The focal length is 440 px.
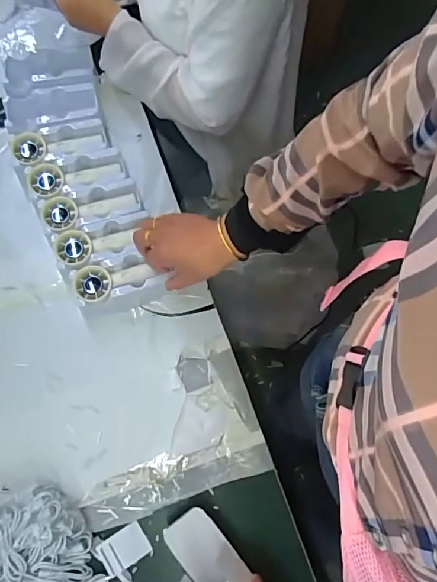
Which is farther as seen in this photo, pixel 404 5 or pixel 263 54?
pixel 404 5

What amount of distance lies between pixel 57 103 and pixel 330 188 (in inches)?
20.80

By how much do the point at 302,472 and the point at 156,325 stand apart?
854 millimetres

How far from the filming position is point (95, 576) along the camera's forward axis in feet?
1.774

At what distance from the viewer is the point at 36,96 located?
743mm

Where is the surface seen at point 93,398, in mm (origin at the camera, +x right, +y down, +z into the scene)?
(-191, 164, 630)

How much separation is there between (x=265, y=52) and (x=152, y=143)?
225 mm

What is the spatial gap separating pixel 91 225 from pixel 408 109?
486 mm

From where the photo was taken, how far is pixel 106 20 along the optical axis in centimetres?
72.3

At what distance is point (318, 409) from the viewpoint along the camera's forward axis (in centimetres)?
45.6

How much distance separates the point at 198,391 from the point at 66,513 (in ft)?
0.816

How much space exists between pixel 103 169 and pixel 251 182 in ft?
1.041

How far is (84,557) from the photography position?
548 millimetres

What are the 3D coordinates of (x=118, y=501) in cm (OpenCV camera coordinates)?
(-14.4, 30.2, 58.2)

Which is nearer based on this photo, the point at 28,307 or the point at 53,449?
the point at 53,449

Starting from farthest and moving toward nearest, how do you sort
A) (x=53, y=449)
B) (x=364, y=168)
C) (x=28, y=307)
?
(x=28, y=307) > (x=53, y=449) > (x=364, y=168)

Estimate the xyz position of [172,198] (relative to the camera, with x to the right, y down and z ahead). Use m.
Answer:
(-0.084, -0.157, 0.781)

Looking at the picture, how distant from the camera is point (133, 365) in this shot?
2.129ft

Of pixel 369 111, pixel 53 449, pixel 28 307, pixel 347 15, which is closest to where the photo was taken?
pixel 369 111

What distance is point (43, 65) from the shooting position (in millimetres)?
794

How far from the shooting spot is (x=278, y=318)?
1204 millimetres

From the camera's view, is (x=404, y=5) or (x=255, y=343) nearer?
(x=255, y=343)

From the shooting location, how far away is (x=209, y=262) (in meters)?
0.557
